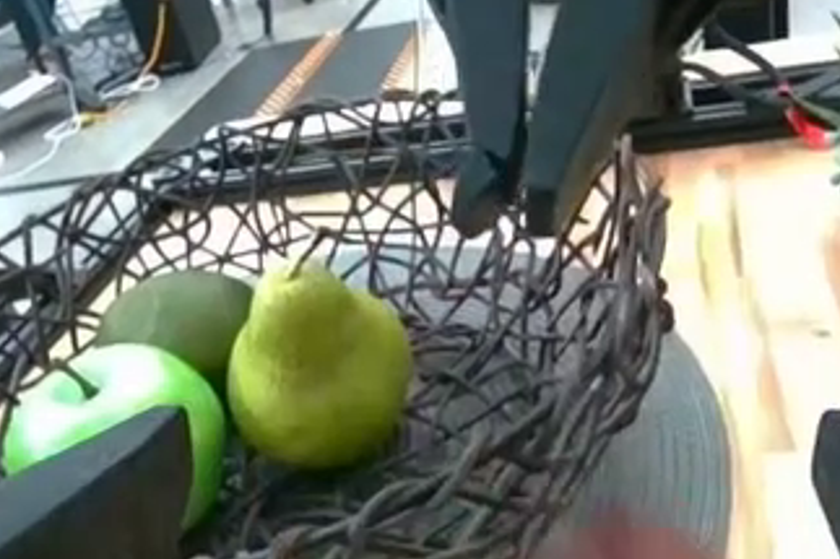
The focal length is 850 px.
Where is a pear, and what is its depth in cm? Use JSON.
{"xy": [323, 352], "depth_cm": 32.6}
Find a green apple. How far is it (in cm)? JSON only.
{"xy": [120, 380], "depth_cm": 32.1}
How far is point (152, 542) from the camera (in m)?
0.094
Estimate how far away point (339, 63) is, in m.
3.467
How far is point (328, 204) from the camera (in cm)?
57.9
